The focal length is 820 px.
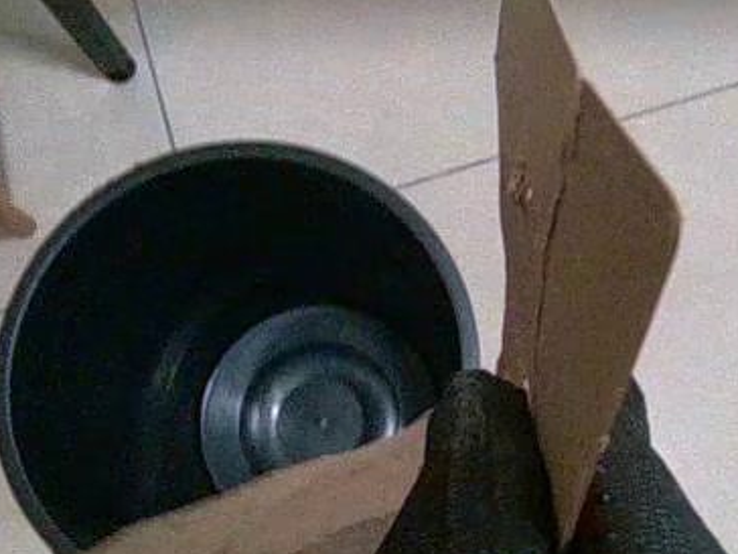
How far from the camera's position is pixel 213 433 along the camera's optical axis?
0.632m

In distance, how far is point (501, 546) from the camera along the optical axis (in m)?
0.060

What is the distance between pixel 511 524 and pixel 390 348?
576mm

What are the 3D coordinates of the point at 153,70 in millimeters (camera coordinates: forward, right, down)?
(724, -176, -170)

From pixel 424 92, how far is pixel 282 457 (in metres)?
0.320

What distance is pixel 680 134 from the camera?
66.4cm

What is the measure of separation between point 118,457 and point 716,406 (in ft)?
1.412

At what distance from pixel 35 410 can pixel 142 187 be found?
0.126 m

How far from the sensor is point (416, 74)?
2.305 feet

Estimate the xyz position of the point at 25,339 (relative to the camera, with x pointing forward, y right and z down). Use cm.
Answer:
(43.0, -16.9, 3.2)

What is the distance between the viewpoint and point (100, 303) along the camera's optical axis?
18.98 inches

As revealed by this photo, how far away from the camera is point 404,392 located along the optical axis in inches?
25.02

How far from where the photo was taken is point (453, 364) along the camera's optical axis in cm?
47.1

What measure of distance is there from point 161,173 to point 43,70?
359 mm

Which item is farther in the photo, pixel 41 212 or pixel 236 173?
pixel 41 212

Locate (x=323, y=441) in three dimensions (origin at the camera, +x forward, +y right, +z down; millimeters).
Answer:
(643, -35, 129)

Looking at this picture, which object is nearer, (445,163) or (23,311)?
(23,311)

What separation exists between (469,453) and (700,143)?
0.662 meters

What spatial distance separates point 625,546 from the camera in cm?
5.9

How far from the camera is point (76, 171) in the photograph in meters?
0.707

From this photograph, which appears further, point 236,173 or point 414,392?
point 414,392
